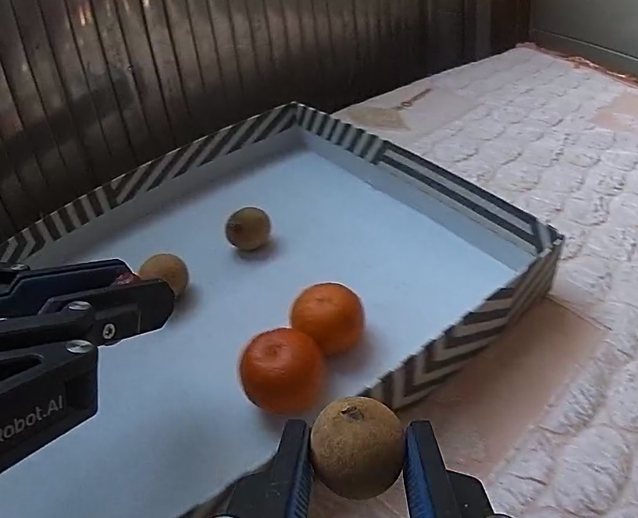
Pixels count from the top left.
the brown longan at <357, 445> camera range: 10.2 centimeters
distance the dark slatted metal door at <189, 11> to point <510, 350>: 39.7 centimeters
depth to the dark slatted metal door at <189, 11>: 39.7 centimeters
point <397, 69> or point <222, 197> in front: Point <222, 197>
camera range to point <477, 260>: 24.4 centimeters
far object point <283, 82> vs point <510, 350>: Point <283, 82>
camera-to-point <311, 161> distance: 33.9 centimeters
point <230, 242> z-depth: 26.2 centimeters
